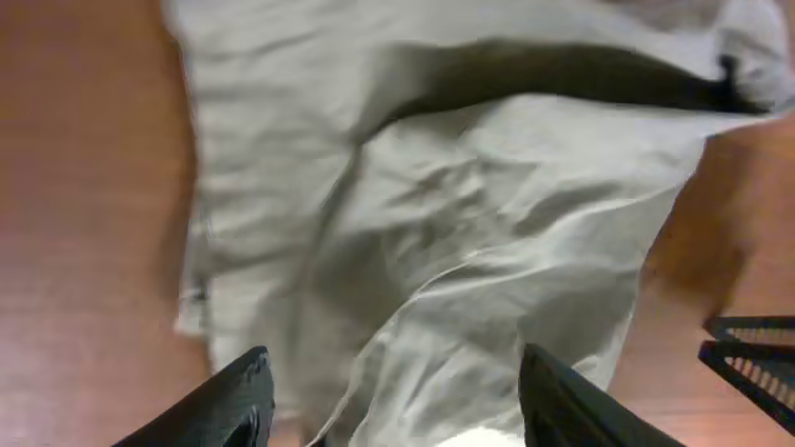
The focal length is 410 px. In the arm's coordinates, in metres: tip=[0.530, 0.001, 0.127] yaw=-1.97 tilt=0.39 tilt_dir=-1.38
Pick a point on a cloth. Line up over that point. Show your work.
Cloth: at (422, 224)
Where the gripper would land: (316, 230)
Gap right in the picture ≈ 0.061 m
Gap up in the picture ≈ 0.000 m
Picture right, in the arm's axes = (cos(yaw), sin(yaw)) = (cos(-1.97), sin(-1.97)) = (-0.389, -0.921)
Picture up, in the arm's axes = (-sin(yaw), cos(yaw)) = (0.921, -0.389)
Move = gap right × picture right + gap up × picture up = 0.061 × (-0.389, -0.921) + 0.000 × (0.921, -0.389) = (-0.024, -0.056) m
Target = tip + move = (0.530, 0.001) + (-0.024, -0.056) = (0.506, -0.055) m
Distance to move = √((-0.024)² + (-0.056)²) = 0.061 m
Lined up before the move (within 0.02 m)? 0.061 ≥ 0.02, so no
